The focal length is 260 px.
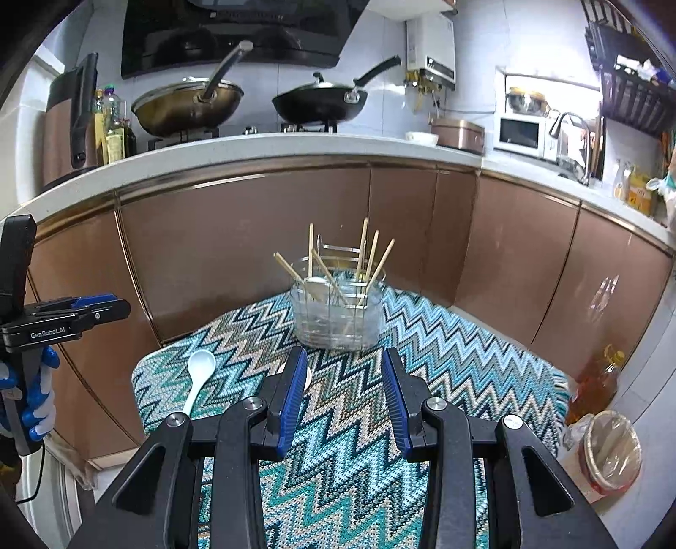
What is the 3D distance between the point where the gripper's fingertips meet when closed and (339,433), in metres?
0.219

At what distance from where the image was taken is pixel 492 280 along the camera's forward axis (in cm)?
101.0

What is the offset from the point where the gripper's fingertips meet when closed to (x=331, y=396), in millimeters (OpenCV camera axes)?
(-19, 117, 215)

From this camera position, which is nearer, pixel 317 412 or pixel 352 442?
pixel 352 442

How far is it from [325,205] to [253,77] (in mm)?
755

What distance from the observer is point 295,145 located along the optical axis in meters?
0.460

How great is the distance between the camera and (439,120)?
1.209 meters

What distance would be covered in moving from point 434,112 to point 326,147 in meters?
1.328

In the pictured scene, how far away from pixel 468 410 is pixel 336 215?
493 millimetres

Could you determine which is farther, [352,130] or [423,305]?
[352,130]

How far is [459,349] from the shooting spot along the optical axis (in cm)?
42.9

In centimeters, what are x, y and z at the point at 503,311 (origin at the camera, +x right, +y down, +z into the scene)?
(70.7, 10.6, 99.8)

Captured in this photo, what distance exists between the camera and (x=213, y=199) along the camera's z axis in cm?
41.8

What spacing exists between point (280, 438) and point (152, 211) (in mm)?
465

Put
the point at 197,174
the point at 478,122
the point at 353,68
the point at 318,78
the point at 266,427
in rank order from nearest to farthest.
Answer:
the point at 266,427 < the point at 197,174 < the point at 318,78 < the point at 353,68 < the point at 478,122

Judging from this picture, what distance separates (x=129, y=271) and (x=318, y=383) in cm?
40.2

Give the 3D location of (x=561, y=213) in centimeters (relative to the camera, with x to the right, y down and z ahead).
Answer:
(78.3, -26.5, 66.6)

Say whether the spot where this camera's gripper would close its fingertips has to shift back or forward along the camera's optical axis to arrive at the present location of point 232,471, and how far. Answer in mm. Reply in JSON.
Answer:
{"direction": "back", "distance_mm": 80}

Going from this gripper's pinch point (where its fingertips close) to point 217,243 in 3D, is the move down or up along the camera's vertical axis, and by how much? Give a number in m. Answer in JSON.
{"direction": "up", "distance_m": 0.123}

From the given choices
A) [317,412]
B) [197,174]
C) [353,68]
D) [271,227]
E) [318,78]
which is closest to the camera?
[317,412]

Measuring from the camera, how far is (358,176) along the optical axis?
1.934 feet

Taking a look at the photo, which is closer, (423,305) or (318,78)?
(423,305)

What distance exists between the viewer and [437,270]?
99.4 centimetres

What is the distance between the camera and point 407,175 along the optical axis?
0.681 metres

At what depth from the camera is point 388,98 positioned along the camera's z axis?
113.4 centimetres

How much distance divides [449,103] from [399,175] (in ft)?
4.065

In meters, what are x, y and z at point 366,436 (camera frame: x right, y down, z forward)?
(0.029, 0.187, 0.287)
